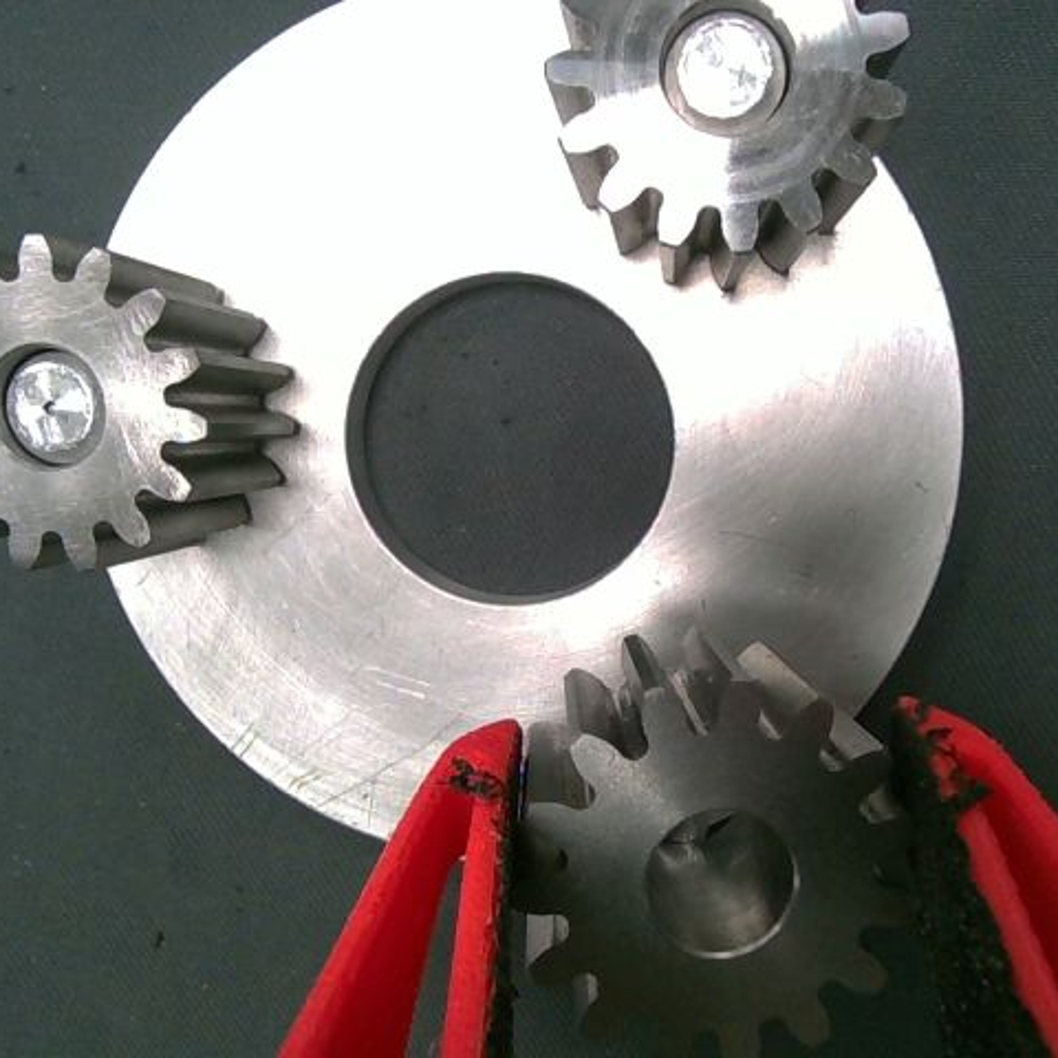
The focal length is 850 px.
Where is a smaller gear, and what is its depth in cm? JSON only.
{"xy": [717, 869], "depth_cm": 9.1}
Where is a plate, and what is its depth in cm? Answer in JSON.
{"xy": [845, 530], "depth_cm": 13.0}
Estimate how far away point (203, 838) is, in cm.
14.2
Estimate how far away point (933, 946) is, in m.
0.080
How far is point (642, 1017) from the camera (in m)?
0.084
